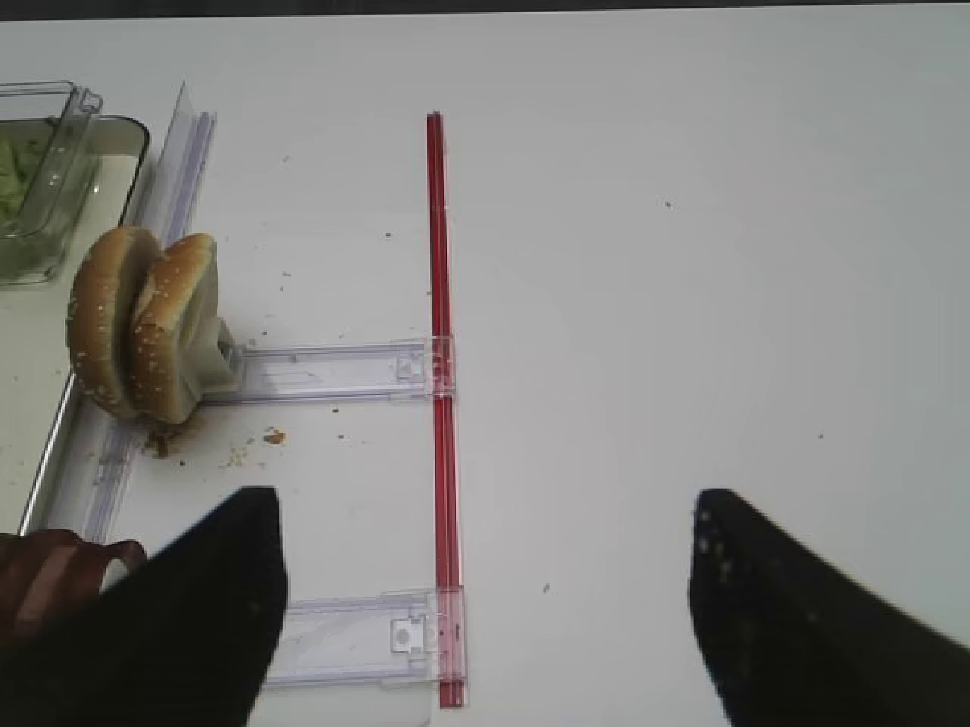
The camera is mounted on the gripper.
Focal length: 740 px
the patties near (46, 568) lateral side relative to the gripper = left
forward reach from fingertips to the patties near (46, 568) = 0.11 meters
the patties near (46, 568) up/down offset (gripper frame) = 0.09 meters down
